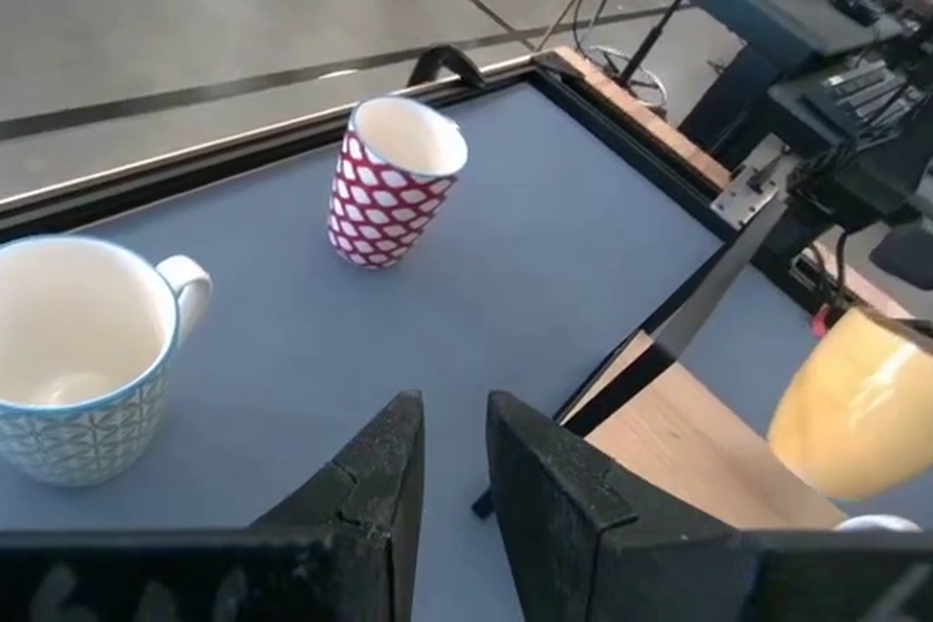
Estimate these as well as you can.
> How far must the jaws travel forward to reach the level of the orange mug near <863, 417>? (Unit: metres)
0.172 metres
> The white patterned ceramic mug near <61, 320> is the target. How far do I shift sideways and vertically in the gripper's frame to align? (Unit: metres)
left: 0.173 metres and down: 0.036 metres
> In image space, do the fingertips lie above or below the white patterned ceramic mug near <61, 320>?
below
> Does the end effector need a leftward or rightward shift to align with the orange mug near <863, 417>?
right
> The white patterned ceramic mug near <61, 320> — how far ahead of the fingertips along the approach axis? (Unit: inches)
5.9 inches
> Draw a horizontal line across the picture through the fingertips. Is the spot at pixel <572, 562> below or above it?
below
